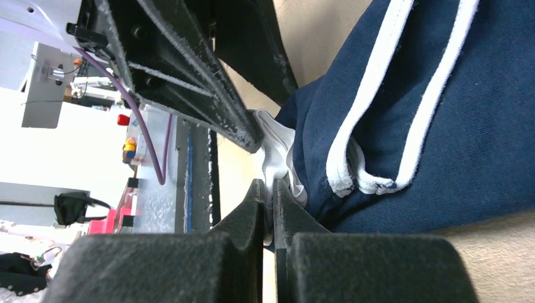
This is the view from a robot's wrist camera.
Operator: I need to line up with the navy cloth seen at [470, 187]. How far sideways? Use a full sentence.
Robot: The left/right displacement of the navy cloth seen at [470, 187] relative to the tool tip is 59 millimeters to the right.
